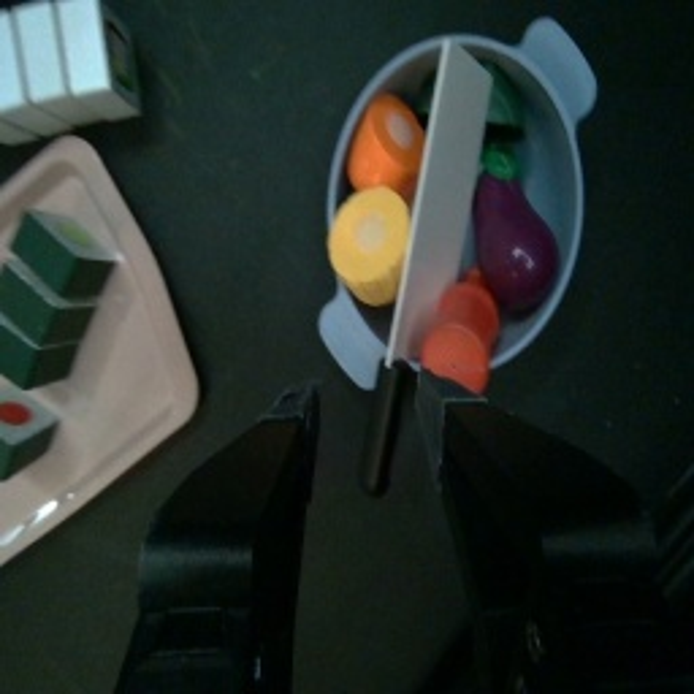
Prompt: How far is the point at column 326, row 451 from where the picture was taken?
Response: 26.0 cm.

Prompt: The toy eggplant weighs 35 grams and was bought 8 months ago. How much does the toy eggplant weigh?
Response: 35 grams

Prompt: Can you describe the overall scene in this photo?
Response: A dark gripper reaches over a dark surface toward a container of colorful toy food, with a knife-like object lying across it. To the left is a pale pink tray with green-sided blocks on it, and some white blocks sit beyond the tray.

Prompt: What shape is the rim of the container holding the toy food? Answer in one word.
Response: Oval

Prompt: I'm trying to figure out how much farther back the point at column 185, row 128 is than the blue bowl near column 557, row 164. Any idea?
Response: 3.8 cm.

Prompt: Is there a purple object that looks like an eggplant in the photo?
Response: Yes, there is.

